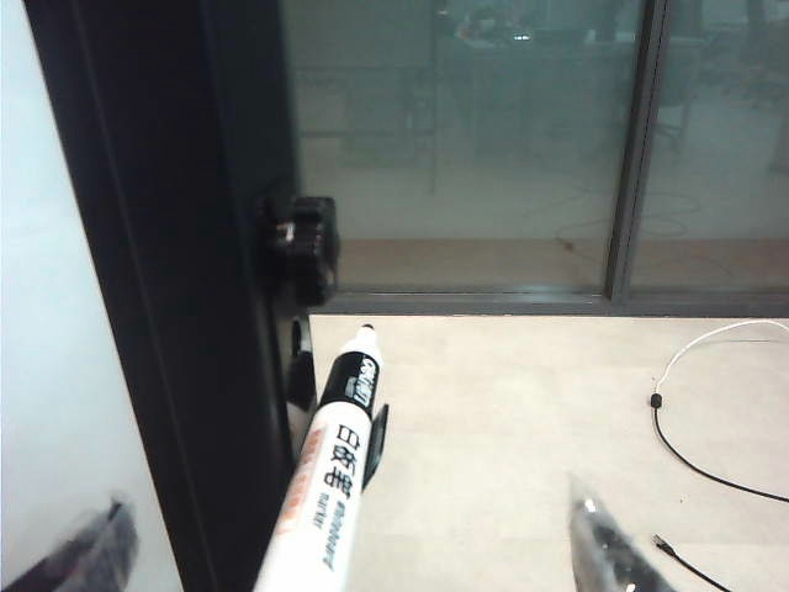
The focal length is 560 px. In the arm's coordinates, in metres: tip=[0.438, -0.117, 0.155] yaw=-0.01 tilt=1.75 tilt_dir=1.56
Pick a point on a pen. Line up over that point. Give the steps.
Pen: pixel (327, 482)
Going straight down, the gripper lands at: (351, 559)
Offset right in the picture ≈ -0.007 m
Offset up in the picture ≈ 0.017 m
Picture right, in the arm's axes = (cos(yaw), sin(yaw)) = (cos(-0.01), sin(-0.01)) = (1.000, -0.010)
Picture up, in the arm's axes = (-sin(yaw), cos(yaw)) = (0.010, 1.000)
Move = offset right × picture right + offset up × picture up = -0.007 × (1.000, -0.010) + 0.017 × (0.010, 1.000) = (-0.007, 0.017) m
Target = tip + move = (0.438, -0.117) + (-0.007, 0.017) = (0.431, -0.100) m
Length of the move = √((-0.007)² + 0.017²) = 0.018 m
Lined up to begin with (within 0.02 m)? 0.018 < 0.02, so yes
